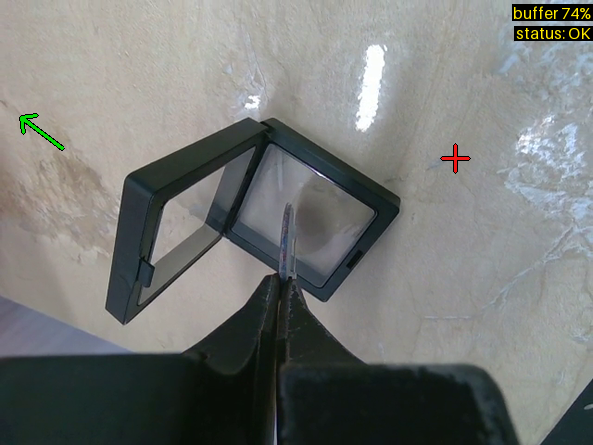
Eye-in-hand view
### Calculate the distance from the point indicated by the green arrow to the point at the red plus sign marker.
25.1cm

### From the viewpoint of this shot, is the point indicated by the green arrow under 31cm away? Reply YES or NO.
YES

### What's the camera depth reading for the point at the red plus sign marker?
14.1cm

